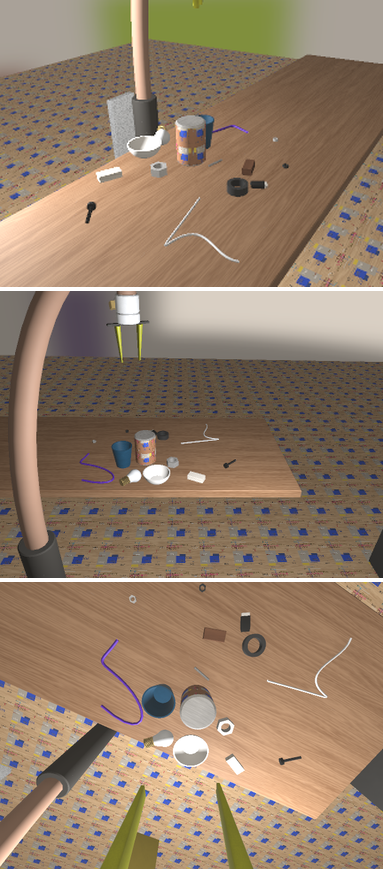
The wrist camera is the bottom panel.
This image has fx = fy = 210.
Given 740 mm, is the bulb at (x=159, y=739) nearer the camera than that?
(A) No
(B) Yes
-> B
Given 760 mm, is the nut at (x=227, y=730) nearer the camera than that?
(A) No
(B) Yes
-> B
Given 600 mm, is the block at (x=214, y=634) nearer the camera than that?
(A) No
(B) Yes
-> B
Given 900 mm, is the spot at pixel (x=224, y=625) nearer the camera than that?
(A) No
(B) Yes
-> B
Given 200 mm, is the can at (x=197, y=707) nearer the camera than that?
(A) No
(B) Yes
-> A
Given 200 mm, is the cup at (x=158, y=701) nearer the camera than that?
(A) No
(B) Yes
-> A
